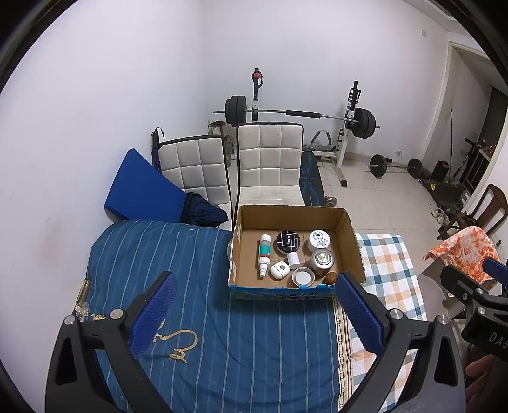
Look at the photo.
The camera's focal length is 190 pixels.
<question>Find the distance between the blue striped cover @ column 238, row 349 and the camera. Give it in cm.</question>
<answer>~40.1 cm</answer>
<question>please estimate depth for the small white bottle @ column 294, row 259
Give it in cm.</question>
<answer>~55.3 cm</answer>
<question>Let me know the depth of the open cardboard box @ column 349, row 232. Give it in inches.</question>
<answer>~20.9 in</answer>
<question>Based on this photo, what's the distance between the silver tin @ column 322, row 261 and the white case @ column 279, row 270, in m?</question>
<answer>~0.123 m</answer>
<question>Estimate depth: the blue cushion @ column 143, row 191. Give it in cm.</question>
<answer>~76.8 cm</answer>
